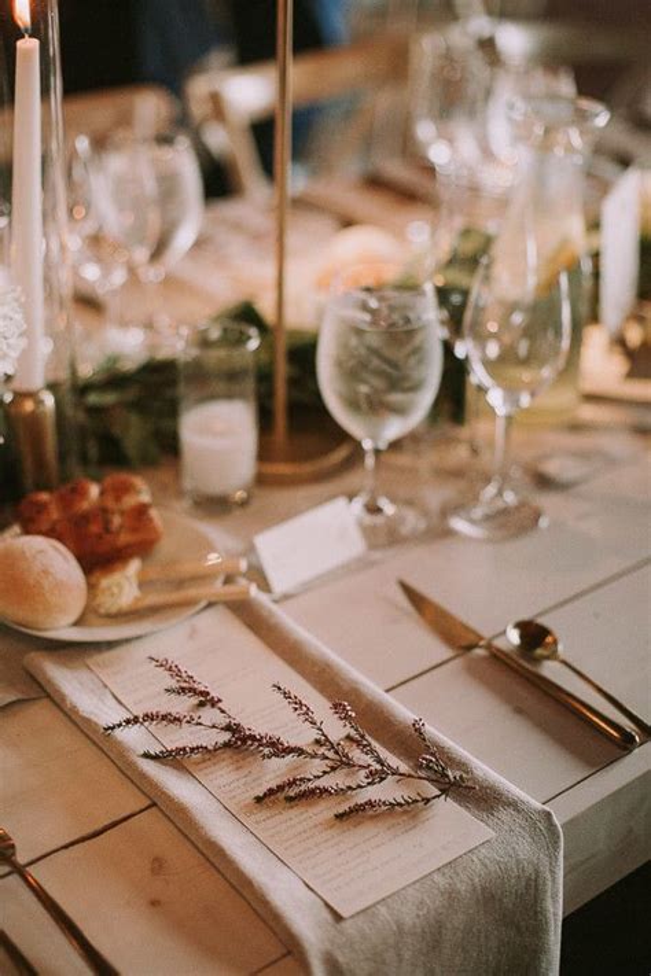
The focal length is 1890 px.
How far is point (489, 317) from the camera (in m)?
1.199
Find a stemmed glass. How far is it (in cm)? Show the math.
Position in the image: (381, 378)
Opposite edges: (375, 265), (383, 542)
Size in pixels = √((383 − 375)² + (542 − 265)²) = 277 px
Real size ≈ 17.1 cm
Distance from the camera = focal length × real size / size in pixels = 1890 × 17.1 / 277 = 116.7 cm
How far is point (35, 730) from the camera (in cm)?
100.9
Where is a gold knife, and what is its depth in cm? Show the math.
Position in the image: (517, 665)
Opposite edges: (398, 582), (637, 744)
Size in pixels = √((637 − 398)² + (744 − 582)²) = 289 px
Real size ≈ 16.7 cm
Distance from the camera = focal length × real size / size in pixels = 1890 × 16.7 / 289 = 109.2 cm
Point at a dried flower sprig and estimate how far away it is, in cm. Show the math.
Position in the image: (316, 751)
Opposite edges: (105, 726), (473, 787)
Size in pixels = √((473 − 105)² + (787 − 726)²) = 373 px
Real size ≈ 19.2 cm
Distance from the camera = focal length × real size / size in pixels = 1890 × 19.2 / 373 = 97.3 cm
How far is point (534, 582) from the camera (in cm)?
115.5
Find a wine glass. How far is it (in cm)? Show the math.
Position in the image: (511, 380)
Opposite edges: (492, 537), (528, 276)
Size in pixels = √((528 − 492)² + (537 − 276)²) = 263 px
Real size ≈ 16.8 cm
Distance from the camera = focal length × real size / size in pixels = 1890 × 16.8 / 263 = 120.7 cm
